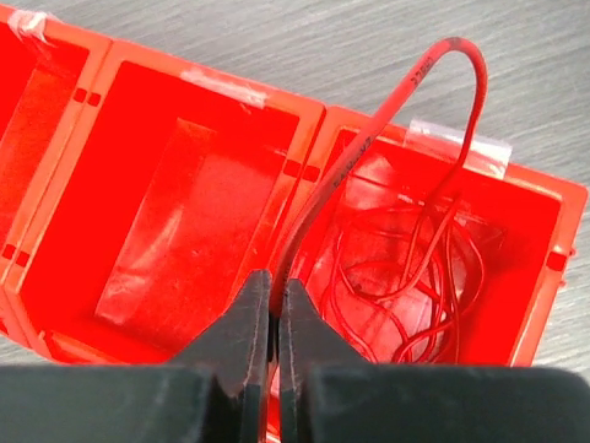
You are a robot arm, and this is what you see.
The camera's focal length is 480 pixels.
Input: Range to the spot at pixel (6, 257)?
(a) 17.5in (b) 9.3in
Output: (b)
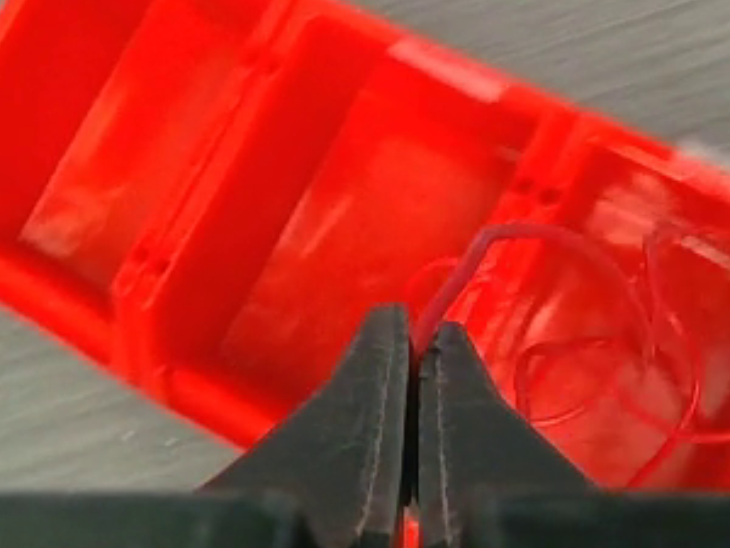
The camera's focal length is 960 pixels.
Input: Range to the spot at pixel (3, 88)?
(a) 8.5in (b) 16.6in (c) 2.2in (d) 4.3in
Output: (b)
